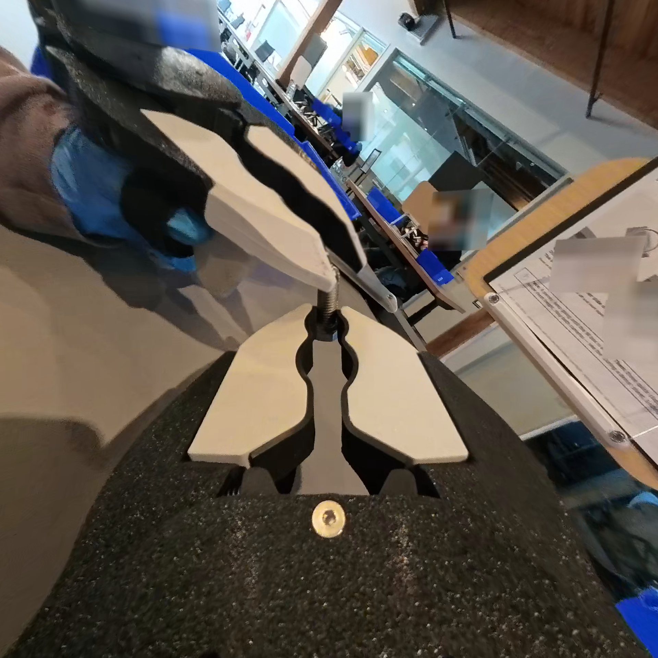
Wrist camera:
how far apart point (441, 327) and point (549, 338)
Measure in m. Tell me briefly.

Roughly 3.761 metres in a straight line.

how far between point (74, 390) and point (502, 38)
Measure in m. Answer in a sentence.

The distance is about 5.611 metres.

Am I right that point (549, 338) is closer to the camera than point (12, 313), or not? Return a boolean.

false

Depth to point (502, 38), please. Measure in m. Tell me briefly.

About 3.552 metres.

